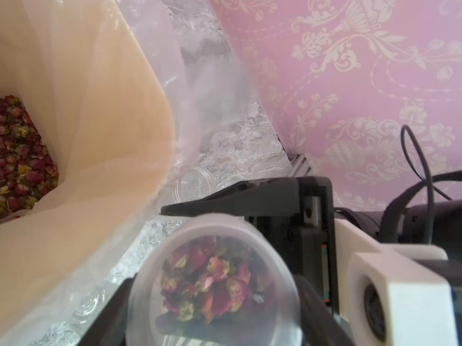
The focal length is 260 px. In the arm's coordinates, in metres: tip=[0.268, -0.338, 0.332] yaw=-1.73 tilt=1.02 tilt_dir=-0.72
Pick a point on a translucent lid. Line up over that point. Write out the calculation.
Translucent lid: pixel (214, 299)
Spot straight below the gripper: (215, 288)
Gap right in the image ≈ -0.009 m
Gap up in the image ≈ 0.000 m
Image right, in the arm's axes = (cos(yaw), sin(yaw)) = (cos(-1.73), sin(-1.73)) = (-0.159, -0.987)
Image up, in the arm's axes = (-sin(yaw), cos(yaw)) = (0.987, -0.159)
Move = gap right · image right + gap up · image up = -0.009 · (-0.159, -0.987) + 0.000 · (0.987, -0.159) = (0.001, 0.009) m
Goal = tip + move = (0.268, -0.338) + (0.001, 0.009) = (0.269, -0.329) m
Length of the move = √(0.001² + 0.009²) = 0.009 m
Already lined up (within 0.02 m)? 0.009 < 0.02, so yes
